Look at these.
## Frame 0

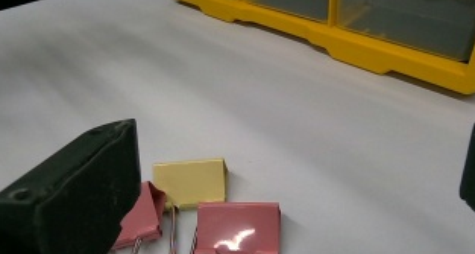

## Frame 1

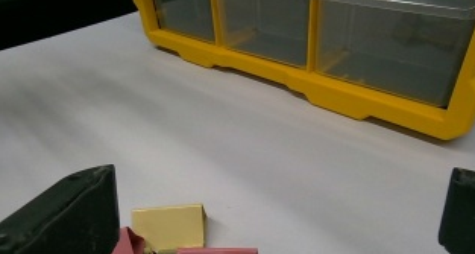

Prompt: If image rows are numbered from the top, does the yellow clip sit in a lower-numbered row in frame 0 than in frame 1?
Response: yes

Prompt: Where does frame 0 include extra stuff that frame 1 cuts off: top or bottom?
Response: bottom

